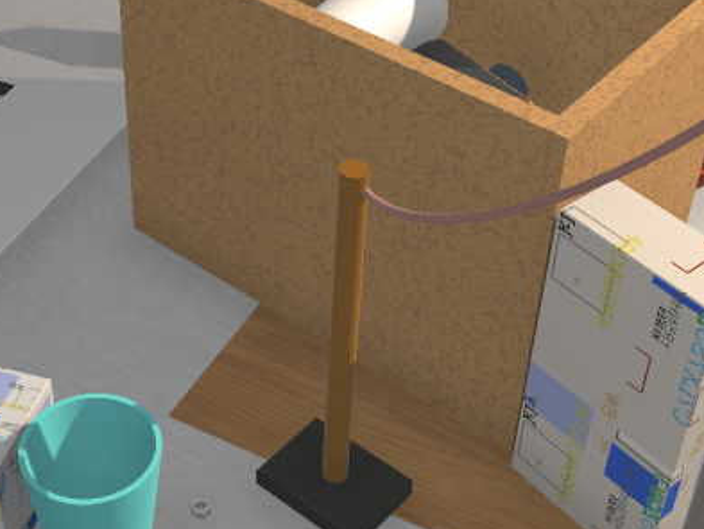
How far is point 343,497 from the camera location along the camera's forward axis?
2.353ft

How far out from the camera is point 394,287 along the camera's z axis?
0.755 m

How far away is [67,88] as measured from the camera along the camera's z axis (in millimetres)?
994

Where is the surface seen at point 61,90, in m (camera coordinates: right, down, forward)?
(-0.220, -0.131, 0.992)

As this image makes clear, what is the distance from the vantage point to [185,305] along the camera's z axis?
2.762 ft

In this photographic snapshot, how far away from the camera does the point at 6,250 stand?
860 millimetres

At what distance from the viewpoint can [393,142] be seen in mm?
695

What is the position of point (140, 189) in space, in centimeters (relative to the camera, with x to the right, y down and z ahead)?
(-13.9, -4.9, 86.6)

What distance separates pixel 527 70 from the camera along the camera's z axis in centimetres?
85.8

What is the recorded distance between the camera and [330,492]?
28.32 inches

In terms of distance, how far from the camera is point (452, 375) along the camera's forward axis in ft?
2.505

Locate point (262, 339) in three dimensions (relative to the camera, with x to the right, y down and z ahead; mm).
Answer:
(-55, 46, 823)
